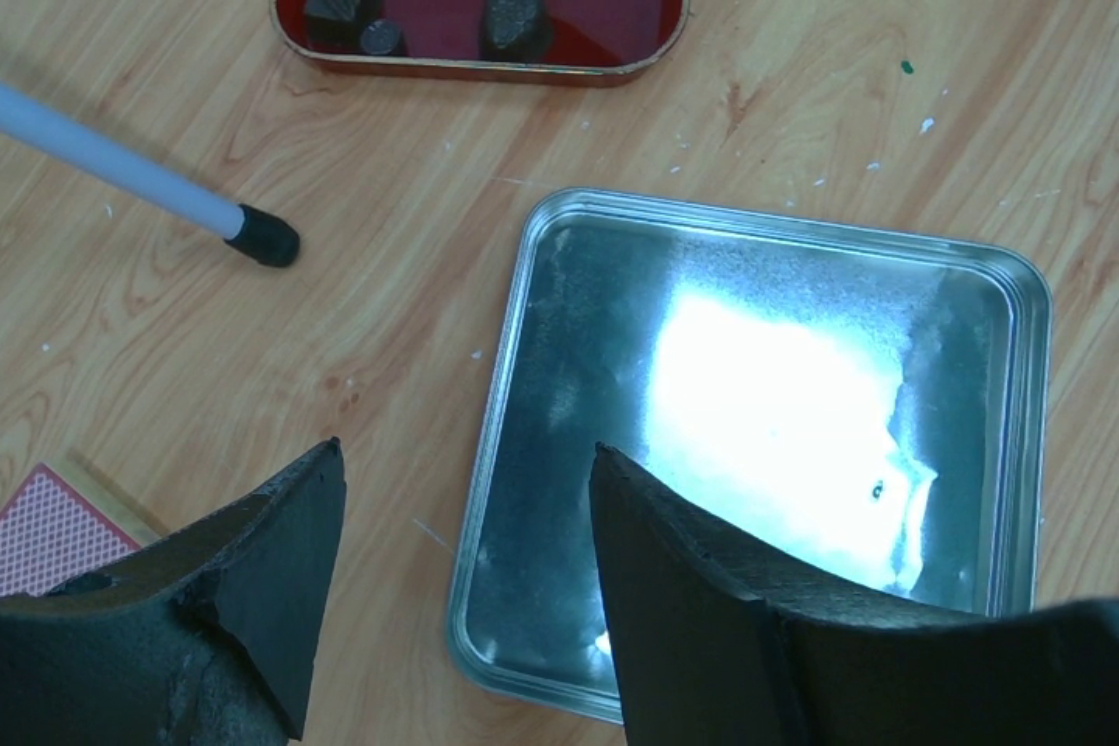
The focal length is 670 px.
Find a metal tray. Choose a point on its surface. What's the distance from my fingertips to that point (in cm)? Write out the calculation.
Where the fingertips would meet: at (466, 458), depth ≈ 14.9 cm
Metal tray: at (801, 358), depth ≈ 24.5 cm
Ahead = object depth - fingertip depth = 24.5 - 14.9 = 9.6 cm
Right of the fingertips ≈ 12.2 cm
Down from the fingertips ≈ -2.5 cm
Straight-line distance = √(ahead² + right² + down²) = √(9.6² + 12.2² + (-2.5)²) = 15.7 cm
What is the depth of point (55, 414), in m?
0.28
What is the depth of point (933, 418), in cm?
23.6
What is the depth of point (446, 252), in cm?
26.9
